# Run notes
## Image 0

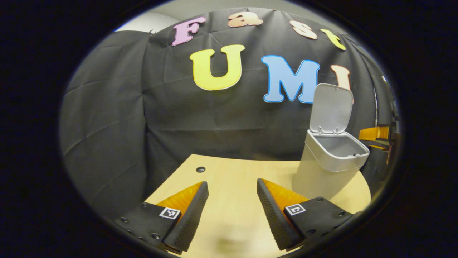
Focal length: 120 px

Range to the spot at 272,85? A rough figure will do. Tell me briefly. Approximately 0.58 m.
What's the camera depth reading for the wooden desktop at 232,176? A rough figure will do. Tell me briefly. 0.58 m or so.
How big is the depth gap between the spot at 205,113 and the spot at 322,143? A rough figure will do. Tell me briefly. My estimate is 0.36 m.
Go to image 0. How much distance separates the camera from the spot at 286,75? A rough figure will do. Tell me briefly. I'd estimate 0.53 m.
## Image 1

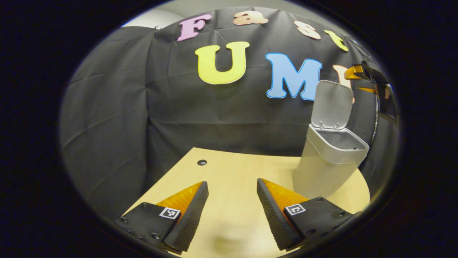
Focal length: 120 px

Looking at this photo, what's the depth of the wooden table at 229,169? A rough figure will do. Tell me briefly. It's 0.60 m away.
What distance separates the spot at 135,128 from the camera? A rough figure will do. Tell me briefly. I'd estimate 0.70 m.
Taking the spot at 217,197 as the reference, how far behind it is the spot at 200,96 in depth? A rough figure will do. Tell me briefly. 0.29 m, approximately.
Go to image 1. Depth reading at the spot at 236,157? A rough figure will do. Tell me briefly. Around 0.70 m.
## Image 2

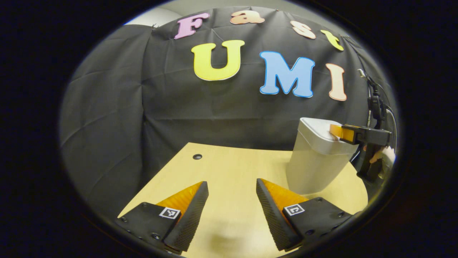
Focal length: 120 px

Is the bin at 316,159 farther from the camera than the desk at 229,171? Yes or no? No.
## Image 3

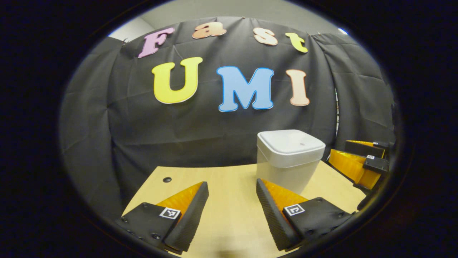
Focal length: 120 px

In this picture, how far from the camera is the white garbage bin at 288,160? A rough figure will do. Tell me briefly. It's 0.28 m away.
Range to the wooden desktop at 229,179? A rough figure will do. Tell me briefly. Close to 0.61 m.
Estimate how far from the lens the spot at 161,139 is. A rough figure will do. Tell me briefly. Looks like 0.68 m.
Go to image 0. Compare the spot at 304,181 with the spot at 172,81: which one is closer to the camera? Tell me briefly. I'd say the spot at 304,181.
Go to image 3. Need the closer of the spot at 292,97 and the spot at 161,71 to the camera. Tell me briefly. The spot at 161,71, I think.
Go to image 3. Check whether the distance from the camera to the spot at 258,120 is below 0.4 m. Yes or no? No.
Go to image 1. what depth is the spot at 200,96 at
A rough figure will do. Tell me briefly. 0.70 m from the camera.
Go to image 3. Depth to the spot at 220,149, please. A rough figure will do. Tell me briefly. 0.75 m, roughly.
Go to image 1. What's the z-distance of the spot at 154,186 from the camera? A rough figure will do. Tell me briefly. The depth is 0.42 m.
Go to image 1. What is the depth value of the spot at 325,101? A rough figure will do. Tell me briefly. Estimated at 0.31 m.
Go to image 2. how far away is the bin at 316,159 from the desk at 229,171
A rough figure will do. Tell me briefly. 0.43 m or so.
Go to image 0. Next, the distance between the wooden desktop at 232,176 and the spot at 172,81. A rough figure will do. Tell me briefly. About 0.81 m apart.
